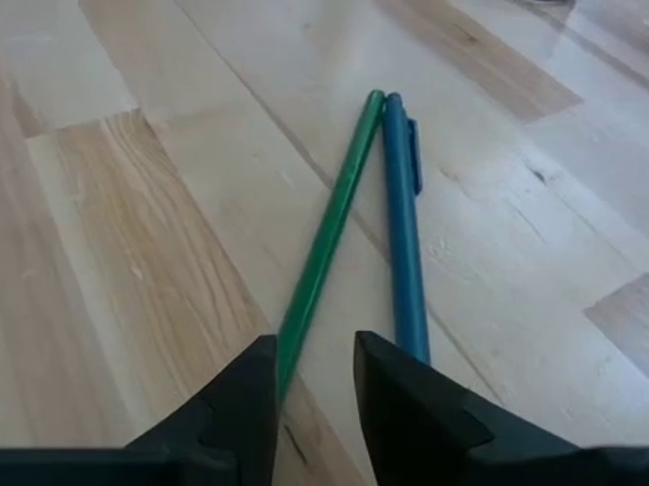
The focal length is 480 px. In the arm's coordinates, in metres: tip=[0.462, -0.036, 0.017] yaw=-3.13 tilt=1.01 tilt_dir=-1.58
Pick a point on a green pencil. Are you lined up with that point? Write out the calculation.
Green pencil: at (327, 238)
Where the gripper would land, going straight down: (306, 391)
Offset right in the image ≈ 0.009 m
Offset up in the image ≈ 0.050 m
Image right, in the arm's axes = (cos(yaw), sin(yaw)) = (cos(-3.13), sin(-3.13)) = (-1.000, -0.012)
Image up, in the arm's axes = (-sin(yaw), cos(yaw)) = (0.012, -1.000)
Move = offset right × image right + offset up × image up = 0.009 × (-1.000, -0.012) + 0.050 × (0.012, -1.000) = (-0.008, -0.050) m
Target = tip + move = (0.462, -0.036) + (-0.008, -0.050) = (0.454, -0.086) m
Length of the move = √((-0.008)² + (-0.050)²) = 0.051 m
Lined up (within 0.02 m)? 0.051 ≥ 0.02, so no
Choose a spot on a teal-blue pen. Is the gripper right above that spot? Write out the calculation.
Teal-blue pen: at (401, 222)
Where the gripper would land, going straight down: (306, 391)
Offset right in the image ≈ 0.033 m
Offset up in the image ≈ 0.057 m
Image right, in the arm's axes = (cos(yaw), sin(yaw)) = (cos(-3.13), sin(-3.13)) = (-1.000, -0.012)
Image up, in the arm's axes = (-sin(yaw), cos(yaw)) = (0.012, -1.000)
Move = offset right × image right + offset up × image up = 0.033 × (-1.000, -0.012) + 0.057 × (0.012, -1.000) = (-0.032, -0.057) m
Target = tip + move = (0.462, -0.036) + (-0.032, -0.057) = (0.430, -0.093) m
Length of the move = √((-0.032)² + (-0.057)²) = 0.065 m
Lined up (within 0.02 m)? 0.065 ≥ 0.02, so no
